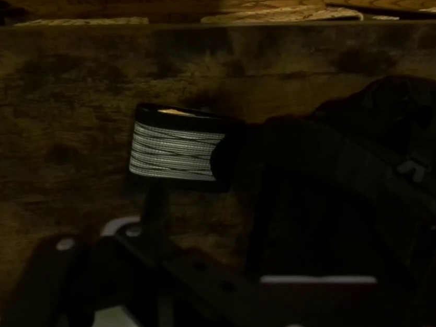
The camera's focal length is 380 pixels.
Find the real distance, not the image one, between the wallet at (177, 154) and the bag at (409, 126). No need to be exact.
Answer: approx. 228 millimeters
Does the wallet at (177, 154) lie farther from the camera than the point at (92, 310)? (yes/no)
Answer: yes
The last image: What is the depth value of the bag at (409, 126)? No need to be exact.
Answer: approx. 339 millimeters
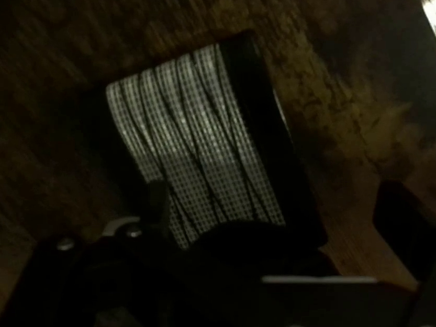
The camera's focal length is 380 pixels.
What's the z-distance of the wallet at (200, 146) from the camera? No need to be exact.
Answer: approx. 207 millimeters
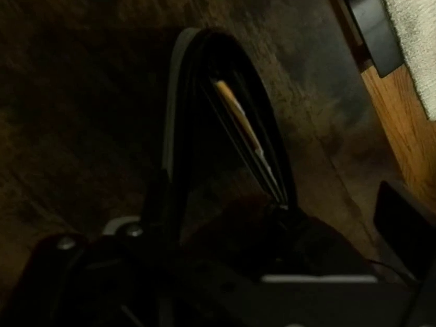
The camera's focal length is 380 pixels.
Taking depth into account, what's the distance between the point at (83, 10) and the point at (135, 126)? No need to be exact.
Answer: approx. 81 millimeters
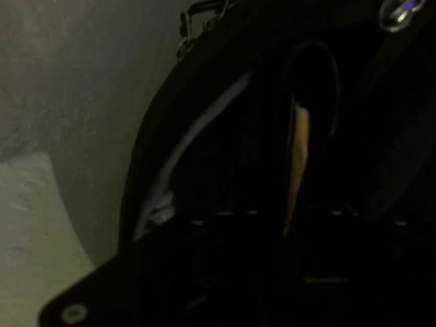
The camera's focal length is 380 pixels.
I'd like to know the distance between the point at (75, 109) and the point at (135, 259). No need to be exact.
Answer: approx. 106 millimeters
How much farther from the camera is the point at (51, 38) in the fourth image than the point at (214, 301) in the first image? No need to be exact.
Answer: 95 millimeters
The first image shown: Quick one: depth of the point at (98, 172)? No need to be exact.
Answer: approx. 429 millimeters
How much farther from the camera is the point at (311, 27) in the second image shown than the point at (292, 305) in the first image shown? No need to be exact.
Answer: 120 millimeters
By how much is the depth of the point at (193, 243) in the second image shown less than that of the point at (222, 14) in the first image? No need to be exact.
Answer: 890 millimeters
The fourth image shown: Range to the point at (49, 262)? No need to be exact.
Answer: approx. 165 millimeters
